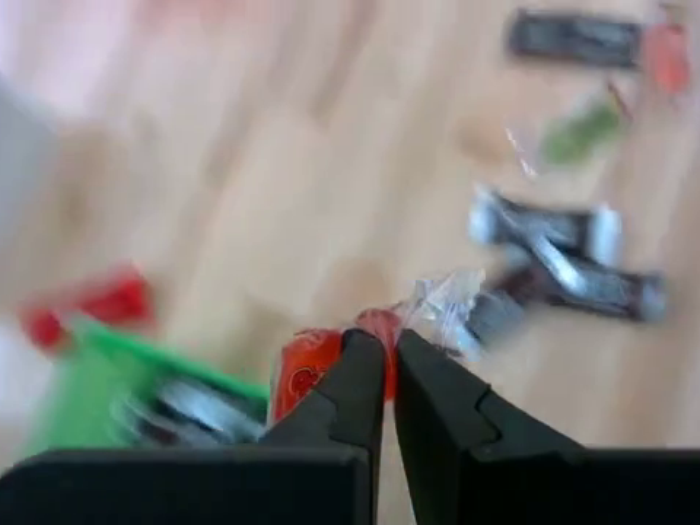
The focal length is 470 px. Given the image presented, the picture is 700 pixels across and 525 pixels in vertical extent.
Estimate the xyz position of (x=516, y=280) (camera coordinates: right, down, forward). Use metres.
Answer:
(0.096, 0.010, 0.273)

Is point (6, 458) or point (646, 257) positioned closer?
point (646, 257)

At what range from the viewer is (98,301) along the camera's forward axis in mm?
310

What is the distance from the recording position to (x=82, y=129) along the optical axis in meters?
0.353

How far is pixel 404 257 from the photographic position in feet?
0.979

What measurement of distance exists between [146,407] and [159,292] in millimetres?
76

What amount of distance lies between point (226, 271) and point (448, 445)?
0.883 feet

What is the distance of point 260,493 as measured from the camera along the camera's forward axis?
3.5 centimetres

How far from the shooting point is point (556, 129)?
0.298 metres

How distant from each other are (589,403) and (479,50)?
0.761 feet

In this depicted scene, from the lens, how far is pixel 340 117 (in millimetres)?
323

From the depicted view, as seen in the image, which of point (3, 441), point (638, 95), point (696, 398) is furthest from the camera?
point (3, 441)

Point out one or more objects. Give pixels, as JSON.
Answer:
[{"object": "small orange-red candy", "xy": [308, 371]}]

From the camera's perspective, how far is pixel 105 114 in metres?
0.353

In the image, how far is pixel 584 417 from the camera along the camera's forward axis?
0.872ft

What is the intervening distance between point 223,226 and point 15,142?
0.160m

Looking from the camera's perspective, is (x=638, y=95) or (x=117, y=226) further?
(x=117, y=226)

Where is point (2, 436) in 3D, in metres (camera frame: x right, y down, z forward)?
(-0.240, 0.120, 0.318)
